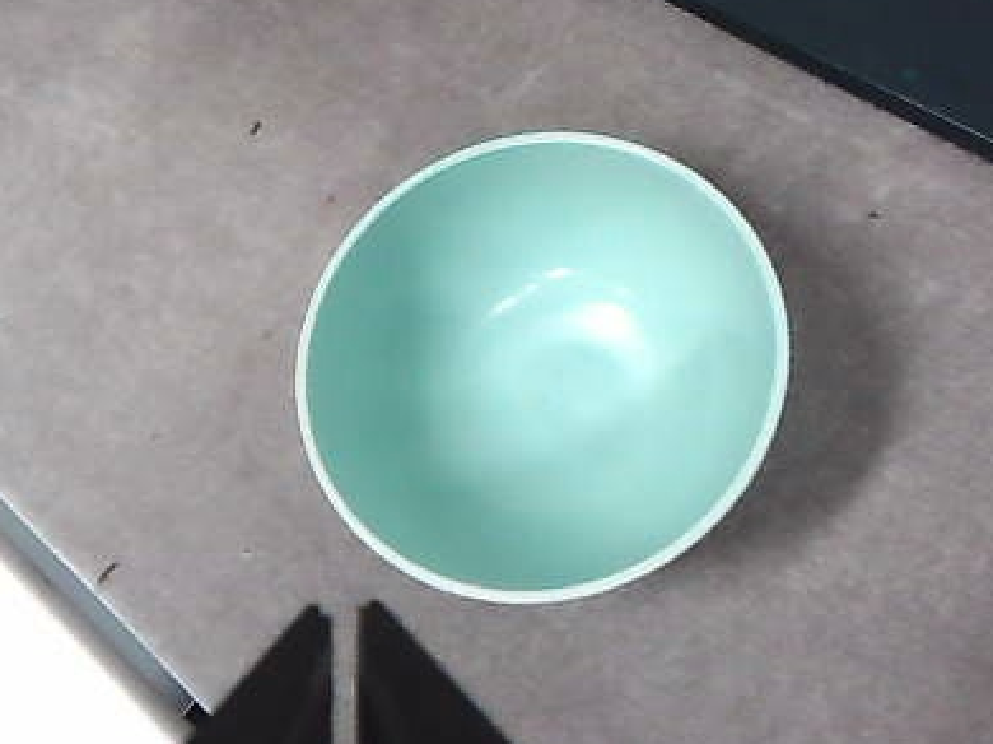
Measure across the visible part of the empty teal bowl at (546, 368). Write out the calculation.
Actual size ~ 12.4 cm
Edge pixels: (296, 369), (790, 369)
Size in the image = 790 - 296 = 494 px
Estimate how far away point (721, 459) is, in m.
0.28
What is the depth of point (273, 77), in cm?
40.2
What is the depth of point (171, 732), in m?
0.34
